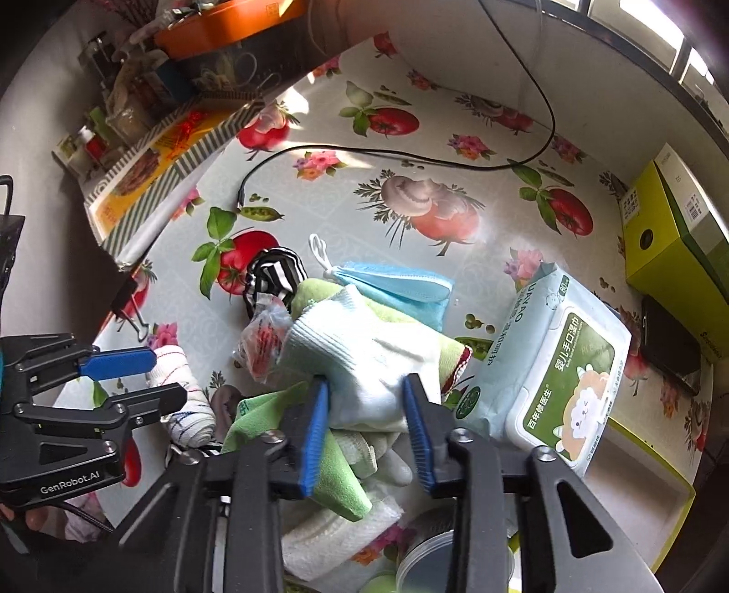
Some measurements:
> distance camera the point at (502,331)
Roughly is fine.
I'd estimate 18 cm.
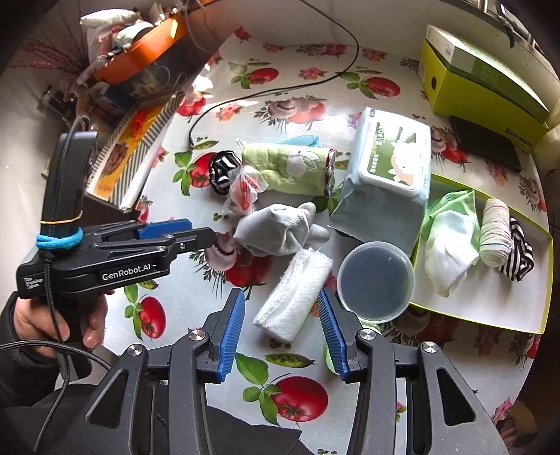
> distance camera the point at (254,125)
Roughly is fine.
I'd estimate 32 cm.
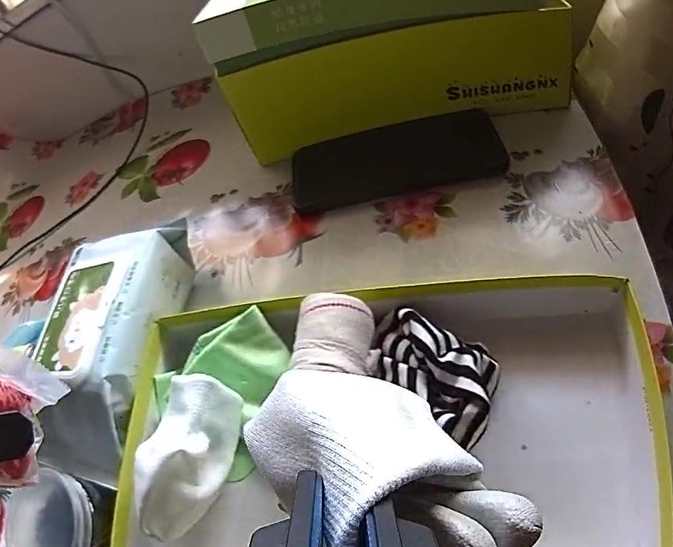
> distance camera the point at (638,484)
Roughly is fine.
I'd estimate 18 cm.
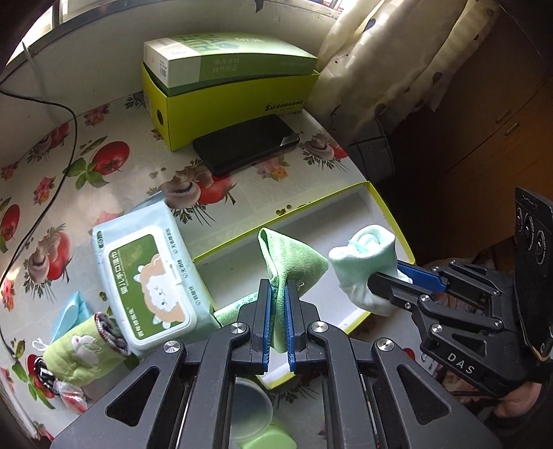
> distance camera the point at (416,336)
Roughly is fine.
I'd estimate 28 cm.
